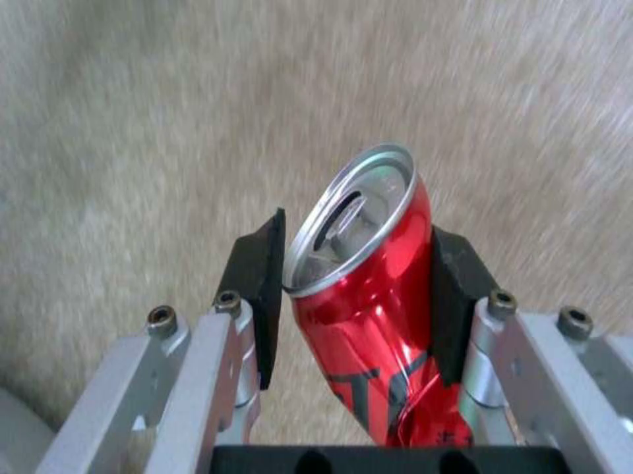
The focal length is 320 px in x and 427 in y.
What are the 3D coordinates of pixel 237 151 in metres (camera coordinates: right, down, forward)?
(-0.068, -0.058, 0.276)

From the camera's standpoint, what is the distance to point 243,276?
99 millimetres

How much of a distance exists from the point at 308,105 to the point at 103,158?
0.651 ft

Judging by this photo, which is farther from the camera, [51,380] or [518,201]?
[51,380]

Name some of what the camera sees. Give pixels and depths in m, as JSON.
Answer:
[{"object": "crushed can", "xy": [370, 289], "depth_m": 0.105}]

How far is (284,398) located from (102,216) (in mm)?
211

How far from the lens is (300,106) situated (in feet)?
0.877

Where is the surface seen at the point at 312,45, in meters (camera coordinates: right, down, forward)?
(-0.003, -0.122, 0.266)

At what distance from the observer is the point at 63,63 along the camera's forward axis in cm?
30.9

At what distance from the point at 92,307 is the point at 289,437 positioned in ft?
0.673

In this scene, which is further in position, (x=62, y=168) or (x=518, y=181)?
(x=62, y=168)

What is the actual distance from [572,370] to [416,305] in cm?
5.2

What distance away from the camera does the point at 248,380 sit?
90mm

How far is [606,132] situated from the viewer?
8.93 inches

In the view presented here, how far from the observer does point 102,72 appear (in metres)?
0.301

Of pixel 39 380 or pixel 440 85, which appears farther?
pixel 39 380

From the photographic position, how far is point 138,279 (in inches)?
11.46

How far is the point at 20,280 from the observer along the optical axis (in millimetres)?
313
